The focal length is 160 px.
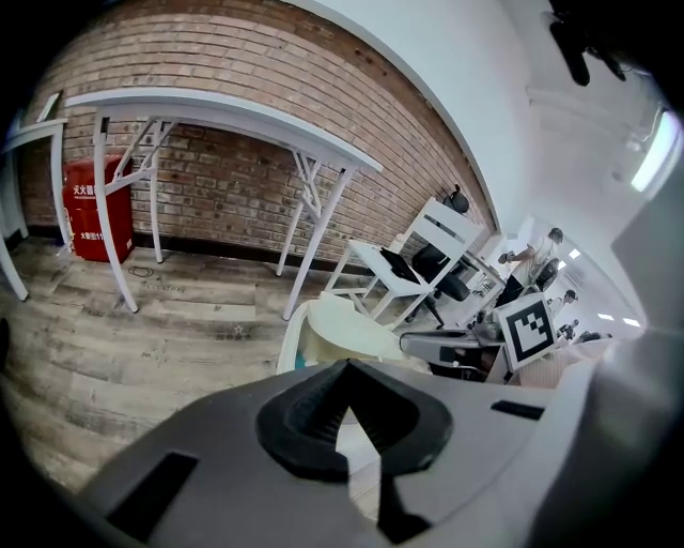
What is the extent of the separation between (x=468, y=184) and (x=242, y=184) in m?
1.92

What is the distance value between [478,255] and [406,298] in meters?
2.04

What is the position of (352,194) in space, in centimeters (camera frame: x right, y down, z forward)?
(5.0, -52.5, 96.8)

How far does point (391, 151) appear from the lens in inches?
33.61

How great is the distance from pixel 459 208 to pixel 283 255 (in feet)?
4.90

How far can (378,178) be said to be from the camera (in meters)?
0.95

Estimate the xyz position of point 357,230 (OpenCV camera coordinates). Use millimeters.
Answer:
(98, -339, 1177)

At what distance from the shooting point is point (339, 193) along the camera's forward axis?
18.19 inches

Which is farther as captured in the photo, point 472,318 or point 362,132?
point 472,318

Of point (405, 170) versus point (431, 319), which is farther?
point (431, 319)

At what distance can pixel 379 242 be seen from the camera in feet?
4.41

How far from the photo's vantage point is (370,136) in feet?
2.47

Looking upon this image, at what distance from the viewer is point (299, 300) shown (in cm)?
91.6

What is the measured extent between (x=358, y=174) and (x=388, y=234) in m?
0.59

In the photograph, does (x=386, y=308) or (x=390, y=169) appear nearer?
(x=390, y=169)

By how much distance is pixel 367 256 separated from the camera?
730 millimetres

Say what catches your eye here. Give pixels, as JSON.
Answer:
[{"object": "bin", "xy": [326, 326]}, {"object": "red box", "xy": [120, 217]}]

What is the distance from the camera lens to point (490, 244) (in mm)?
2221
